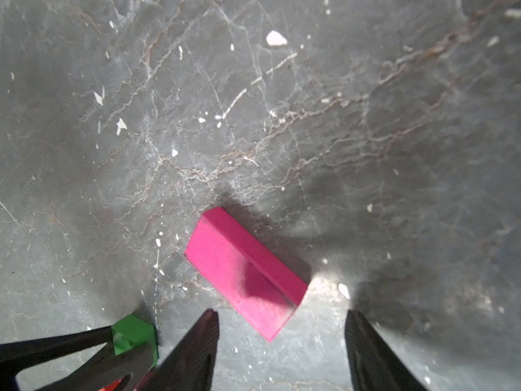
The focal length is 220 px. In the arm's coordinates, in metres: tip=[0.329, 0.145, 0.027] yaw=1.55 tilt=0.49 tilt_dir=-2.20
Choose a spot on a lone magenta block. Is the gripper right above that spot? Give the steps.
Lone magenta block: at (246, 271)
Going straight down, the gripper lands at: (287, 317)
Offset right in the image ~ -0.020 m
Offset up in the image ~ 0.016 m
Image right, in the arm's axes = (cos(yaw), sin(yaw)) = (cos(1.55), sin(1.55)) = (0.021, 1.000)
Image up, in the arm's axes = (-sin(yaw), cos(yaw)) = (-1.000, 0.021)
Move = offset right * image right + offset up * image up = -0.020 * (0.021, 1.000) + 0.016 * (-1.000, 0.021) = (-0.016, -0.020) m
Goal = tip + move = (0.329, 0.145) + (-0.016, -0.020) = (0.313, 0.125) m
Distance to move = sqrt((-0.016)**2 + (-0.020)**2) = 0.026 m
Lined up (within 0.02 m)? 0.026 >= 0.02, so no
